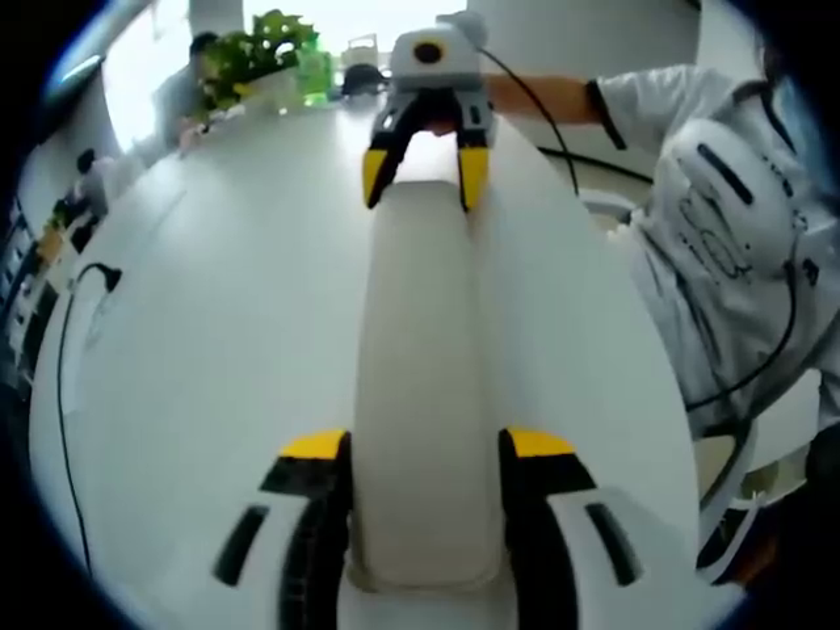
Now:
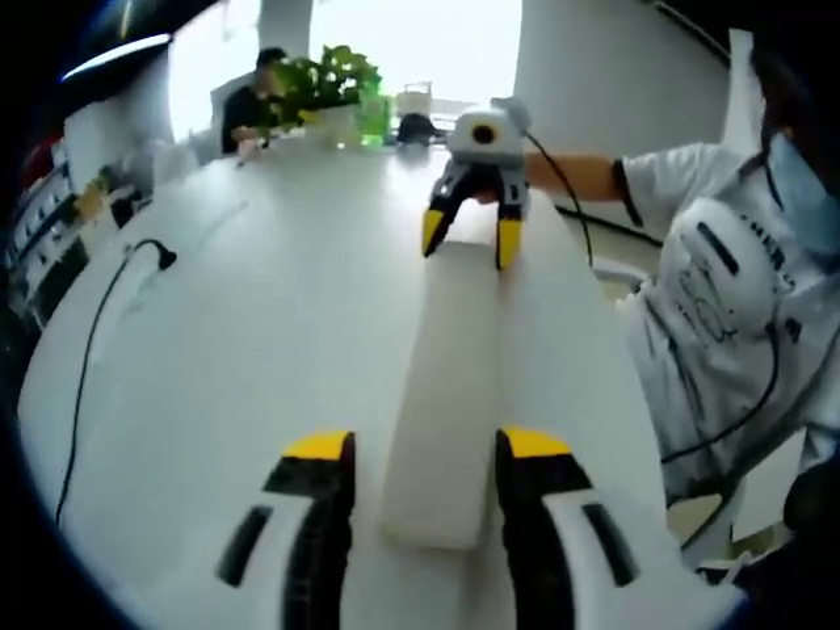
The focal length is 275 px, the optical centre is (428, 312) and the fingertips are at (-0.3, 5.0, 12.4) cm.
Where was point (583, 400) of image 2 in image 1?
[594, 359]
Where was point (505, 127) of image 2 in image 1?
[455, 43]
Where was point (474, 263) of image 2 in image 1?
[433, 203]
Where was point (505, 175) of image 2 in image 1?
[462, 96]
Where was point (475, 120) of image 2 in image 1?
[417, 38]
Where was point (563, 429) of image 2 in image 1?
[570, 400]
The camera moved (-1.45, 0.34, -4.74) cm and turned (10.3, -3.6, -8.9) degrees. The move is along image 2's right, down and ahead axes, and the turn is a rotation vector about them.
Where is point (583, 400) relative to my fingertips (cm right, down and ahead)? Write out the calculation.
In image 1: (594, 359)
Lens distortion: too large to triangulate
Depth by eye ≈ 17.8 cm
Right of the camera ≈ 11.8 cm
Down from the camera ≈ 6.7 cm
From the fingertips = (right, down, depth) − fingertips = (11.8, 6.7, 17.8) − (-0.3, 5.0, 12.4) = (12.1, 1.7, 5.4) cm
Between the fingers? no
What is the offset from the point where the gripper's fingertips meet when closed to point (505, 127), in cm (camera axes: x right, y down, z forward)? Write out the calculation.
In image 1: (455, 43)
Lens distortion: too large to triangulate
Depth by eye ≈ 22.3 cm
Right of the camera ≈ 7.7 cm
Down from the camera ≈ -18.5 cm
From the fingertips = (right, down, depth) − fingertips = (7.7, -18.5, 22.3) − (-0.3, 5.0, 12.4) = (8.0, -23.5, 9.9) cm
Between the fingers? no
